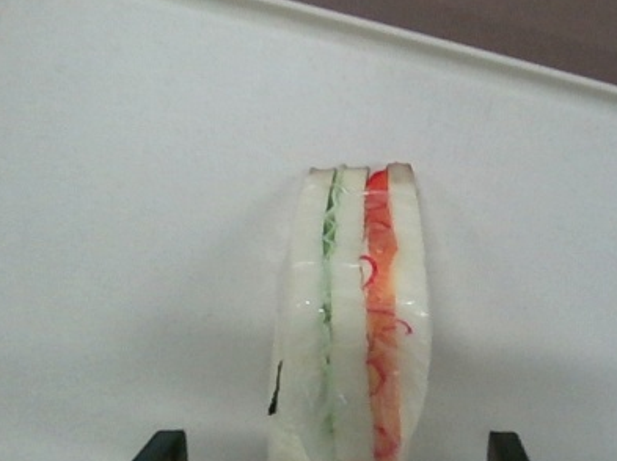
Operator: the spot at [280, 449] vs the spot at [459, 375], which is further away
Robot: The spot at [459, 375].
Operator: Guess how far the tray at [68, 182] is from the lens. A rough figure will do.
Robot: 27 cm.
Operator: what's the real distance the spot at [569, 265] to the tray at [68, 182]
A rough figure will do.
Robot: 22 cm.
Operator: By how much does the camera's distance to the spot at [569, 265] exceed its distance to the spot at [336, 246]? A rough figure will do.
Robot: 6 cm.
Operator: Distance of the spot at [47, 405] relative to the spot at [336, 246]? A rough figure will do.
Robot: 15 cm.
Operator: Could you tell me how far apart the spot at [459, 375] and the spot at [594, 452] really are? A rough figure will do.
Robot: 8 cm.
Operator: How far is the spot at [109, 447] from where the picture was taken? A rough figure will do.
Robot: 27 cm.
